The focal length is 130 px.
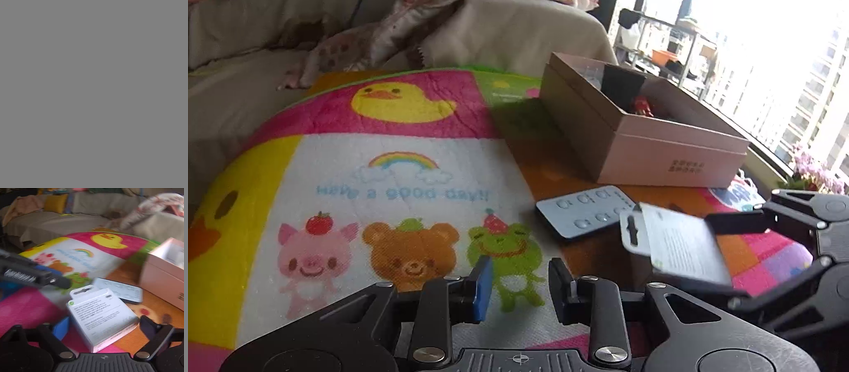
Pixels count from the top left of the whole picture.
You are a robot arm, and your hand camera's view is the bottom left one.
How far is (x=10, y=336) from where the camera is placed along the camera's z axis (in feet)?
0.225

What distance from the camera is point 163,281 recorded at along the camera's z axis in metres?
0.186

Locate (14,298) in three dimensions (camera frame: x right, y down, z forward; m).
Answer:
(-0.134, 0.029, 0.192)

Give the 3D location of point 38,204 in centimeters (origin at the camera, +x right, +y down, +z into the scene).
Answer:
(-82.4, -113.2, 159.8)

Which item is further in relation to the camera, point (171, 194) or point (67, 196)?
point (67, 196)

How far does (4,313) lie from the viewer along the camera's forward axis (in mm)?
166

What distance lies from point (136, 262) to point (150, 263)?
0.361 feet

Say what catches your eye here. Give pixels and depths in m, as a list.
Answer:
- white retail box (101,318): 0.122 m
- colourful blanket (76,255): 0.306 m
- flat grey blister pack (120,292): 0.203 m

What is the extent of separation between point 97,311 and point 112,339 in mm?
33

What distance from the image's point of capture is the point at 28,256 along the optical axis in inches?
12.00

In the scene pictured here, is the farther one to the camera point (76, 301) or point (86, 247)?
point (86, 247)

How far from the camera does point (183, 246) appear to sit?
0.283 metres

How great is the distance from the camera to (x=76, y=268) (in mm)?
265

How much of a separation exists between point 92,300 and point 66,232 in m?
0.740

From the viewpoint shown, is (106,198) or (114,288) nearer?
(114,288)

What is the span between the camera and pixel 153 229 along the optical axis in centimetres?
43.0

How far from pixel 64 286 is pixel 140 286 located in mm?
135

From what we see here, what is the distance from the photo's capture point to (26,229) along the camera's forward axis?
106.3 cm
